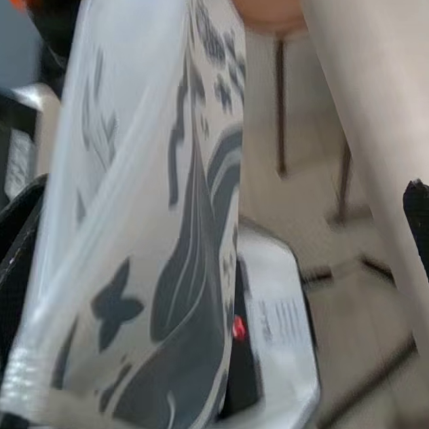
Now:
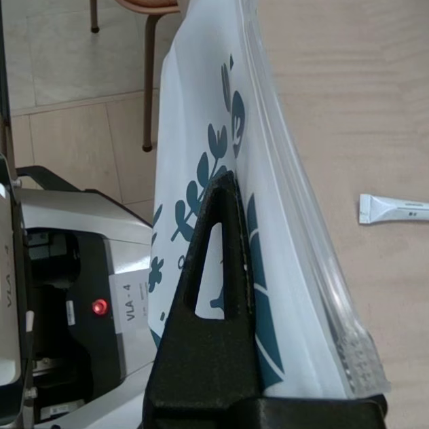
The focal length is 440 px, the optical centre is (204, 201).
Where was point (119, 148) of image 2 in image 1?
[253, 174]
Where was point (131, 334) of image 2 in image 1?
[268, 356]
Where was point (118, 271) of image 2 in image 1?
[252, 290]
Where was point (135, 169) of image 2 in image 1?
[270, 193]
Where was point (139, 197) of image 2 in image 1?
[274, 221]
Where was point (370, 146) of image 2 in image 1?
out of view
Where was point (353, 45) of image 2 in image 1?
out of view
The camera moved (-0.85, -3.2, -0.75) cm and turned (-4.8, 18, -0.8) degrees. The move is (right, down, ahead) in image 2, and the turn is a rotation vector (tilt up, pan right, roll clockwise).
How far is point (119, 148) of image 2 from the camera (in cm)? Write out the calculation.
Same point in image 1: (253, 174)
Lens distortion: small
With the camera's turn undone = (253, 174) rotated by (4.8, -18, 0.8) degrees = (114, 135)
Parallax in y = 135 - 148 = -13 px
Pixels from centre = 135 - 201 = -66 px
Depth = (focal length · move down - pixels from centre · move ahead) / parallax = (440 · (-3.2) - (-66) · (-0.75)) / (-13) = (-1408 - 49.5) / (-13) = -1457.5 / (-13) = 112.1 cm
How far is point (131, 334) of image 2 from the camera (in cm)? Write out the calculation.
Same point in image 1: (268, 356)
Lens distortion: small
With the camera's turn undone = (268, 356) rotated by (4.8, -18, 0.8) degrees = (127, 316)
Parallax in y = 316 - 334 = -18 px
Pixels from centre = 316 - 201 = 115 px
Depth = (focal length · move down - pixels from centre · move ahead) / parallax = (440 · (-3.2) - 115 · (-0.75)) / (-18) = (-1408 - (-86.25)) / (-18) = -1321.75 / (-18) = 73.4 cm
